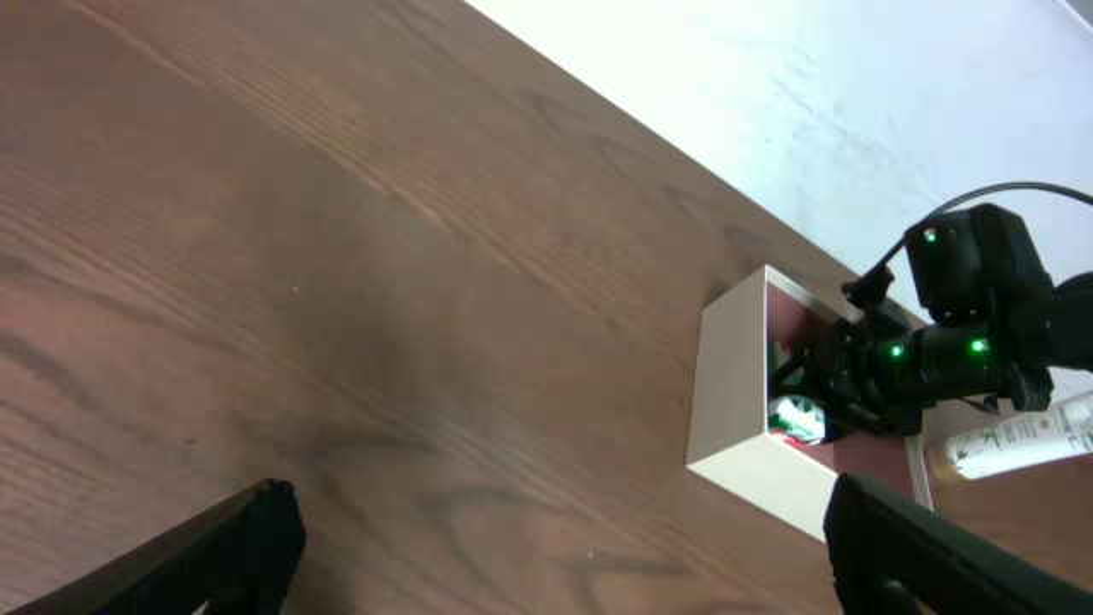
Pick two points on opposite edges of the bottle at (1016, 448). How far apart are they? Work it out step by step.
Real size ≈ 5.1 cm
Endpoints: (1007, 420), (1023, 467)
Apparent size = sqrt((1023 - 1007)^2 + (467 - 420)^2) = 50 px
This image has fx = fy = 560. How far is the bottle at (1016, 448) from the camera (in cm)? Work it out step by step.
Distance from the camera = focal length * real size / apparent size = 560 * 5.1 / 50 = 57.1 cm
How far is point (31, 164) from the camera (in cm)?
34.1
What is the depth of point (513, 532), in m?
0.376
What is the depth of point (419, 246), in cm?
45.5
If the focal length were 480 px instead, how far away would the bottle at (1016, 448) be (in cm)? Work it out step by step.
Distance from the camera = focal length * real size / apparent size = 480 * 5.1 / 50 = 49.0 cm
